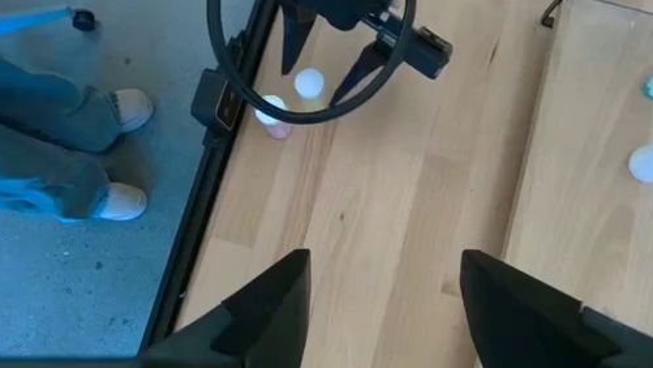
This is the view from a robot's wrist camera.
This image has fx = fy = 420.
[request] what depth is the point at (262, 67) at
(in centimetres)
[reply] It's 45.9 cm away.
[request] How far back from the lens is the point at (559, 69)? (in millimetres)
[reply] It's roughly 391 mm from the lens.
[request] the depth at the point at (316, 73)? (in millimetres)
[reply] Depth: 385 mm.
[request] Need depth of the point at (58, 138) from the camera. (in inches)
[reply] Roughly 44.0 in from the viewpoint.
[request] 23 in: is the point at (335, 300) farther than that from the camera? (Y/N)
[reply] N.
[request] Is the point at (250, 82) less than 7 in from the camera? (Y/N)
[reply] N.
